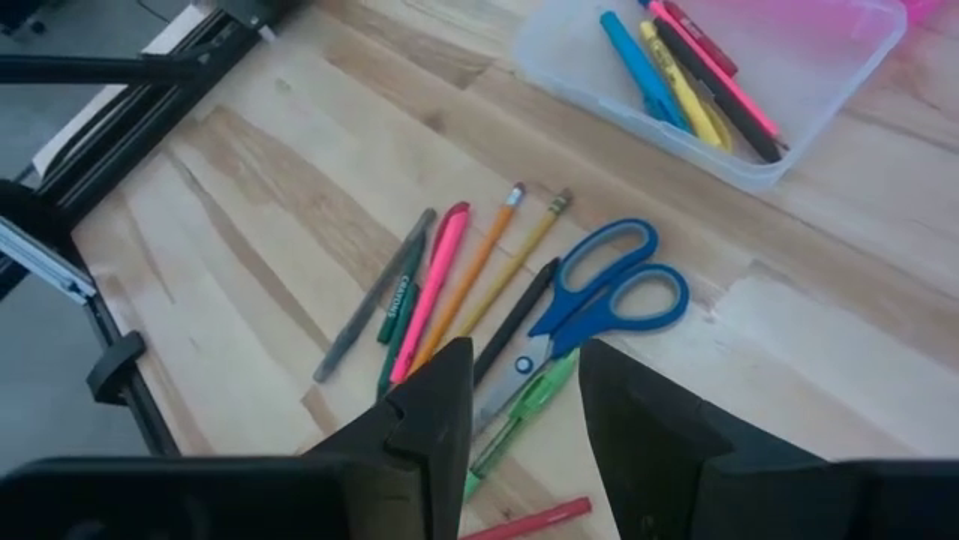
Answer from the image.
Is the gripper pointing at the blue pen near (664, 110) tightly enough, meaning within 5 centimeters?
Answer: no
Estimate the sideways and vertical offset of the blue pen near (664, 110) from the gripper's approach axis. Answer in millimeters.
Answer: Move 114 millimeters right and 44 millimeters up.
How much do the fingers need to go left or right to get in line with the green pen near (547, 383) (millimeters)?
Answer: It comes to 29 millimeters right.
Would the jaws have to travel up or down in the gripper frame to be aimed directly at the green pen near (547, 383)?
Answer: Go down.
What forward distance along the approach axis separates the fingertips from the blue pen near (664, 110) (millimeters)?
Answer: About 249 millimeters, forward only.
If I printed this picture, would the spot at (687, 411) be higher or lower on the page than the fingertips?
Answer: In the picture, the spot at (687, 411) appears lower than the fingertips.
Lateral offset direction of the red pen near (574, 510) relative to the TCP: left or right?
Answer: Right, as far as I can tell.
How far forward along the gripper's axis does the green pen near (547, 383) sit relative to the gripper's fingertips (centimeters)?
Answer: 15.3 centimeters from the fingertips.
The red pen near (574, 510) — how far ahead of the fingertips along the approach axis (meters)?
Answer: About 0.106 meters along the axis.
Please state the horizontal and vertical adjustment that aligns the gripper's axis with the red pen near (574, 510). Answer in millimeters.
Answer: Shift 41 millimeters right and 158 millimeters down.
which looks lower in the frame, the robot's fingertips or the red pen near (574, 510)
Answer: In the frame, the red pen near (574, 510) appears lower than the robot's fingertips.
